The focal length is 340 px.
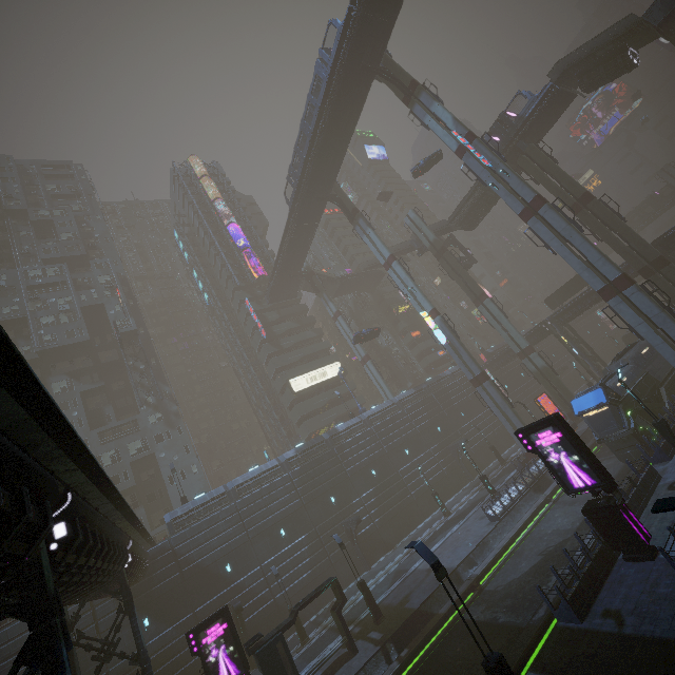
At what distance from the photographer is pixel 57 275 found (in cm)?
5138

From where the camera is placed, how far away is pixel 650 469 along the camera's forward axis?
59.2 feet

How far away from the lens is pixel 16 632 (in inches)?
937

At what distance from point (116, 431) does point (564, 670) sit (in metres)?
51.5

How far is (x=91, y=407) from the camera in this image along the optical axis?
154 feet

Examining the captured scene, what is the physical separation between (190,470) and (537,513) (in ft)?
134

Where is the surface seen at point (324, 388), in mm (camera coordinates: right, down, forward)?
(-2292, 8895, 58688)

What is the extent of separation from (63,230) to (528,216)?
69843mm

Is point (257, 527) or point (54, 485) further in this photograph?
point (257, 527)

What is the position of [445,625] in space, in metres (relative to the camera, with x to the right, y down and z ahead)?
(5.99, 15.97, 18.69)

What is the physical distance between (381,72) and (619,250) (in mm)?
30026

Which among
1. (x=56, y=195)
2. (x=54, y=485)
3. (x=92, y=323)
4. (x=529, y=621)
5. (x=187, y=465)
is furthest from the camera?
(x=56, y=195)

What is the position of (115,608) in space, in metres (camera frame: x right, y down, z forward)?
(-17.21, 20.97, 26.16)

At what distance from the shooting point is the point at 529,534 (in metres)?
23.4

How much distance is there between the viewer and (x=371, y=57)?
34.4 metres

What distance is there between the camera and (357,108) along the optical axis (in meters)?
38.4

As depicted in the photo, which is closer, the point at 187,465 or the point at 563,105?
the point at 563,105

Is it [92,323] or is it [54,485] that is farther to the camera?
[92,323]

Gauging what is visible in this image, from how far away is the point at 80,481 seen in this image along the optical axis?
9688mm

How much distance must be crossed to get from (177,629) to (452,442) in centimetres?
3547

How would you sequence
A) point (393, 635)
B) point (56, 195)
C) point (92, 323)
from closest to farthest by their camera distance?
point (393, 635)
point (92, 323)
point (56, 195)

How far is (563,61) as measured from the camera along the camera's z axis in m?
33.9

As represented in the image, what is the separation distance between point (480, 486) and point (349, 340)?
27476 millimetres
